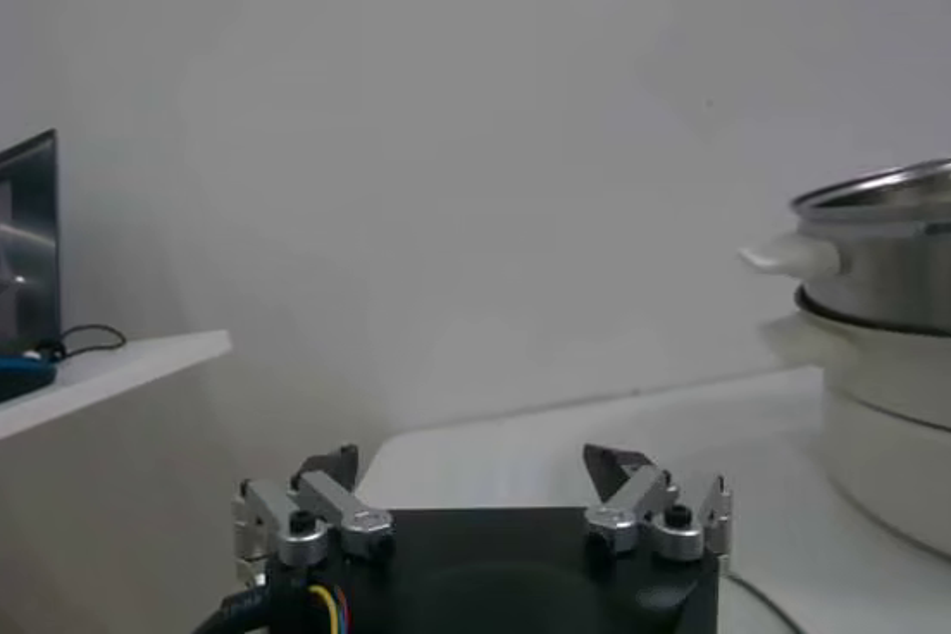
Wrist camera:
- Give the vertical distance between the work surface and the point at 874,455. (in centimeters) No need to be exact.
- 6 cm
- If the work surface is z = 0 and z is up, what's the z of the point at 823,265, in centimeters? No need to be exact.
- 19 cm
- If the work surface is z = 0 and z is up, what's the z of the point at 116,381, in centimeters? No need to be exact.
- 21 cm
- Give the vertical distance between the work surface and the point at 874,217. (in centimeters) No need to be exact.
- 21 cm
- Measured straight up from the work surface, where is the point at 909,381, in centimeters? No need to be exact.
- 12 cm
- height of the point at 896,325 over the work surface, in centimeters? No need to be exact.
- 15 cm
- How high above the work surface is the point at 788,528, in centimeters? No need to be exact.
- 0 cm
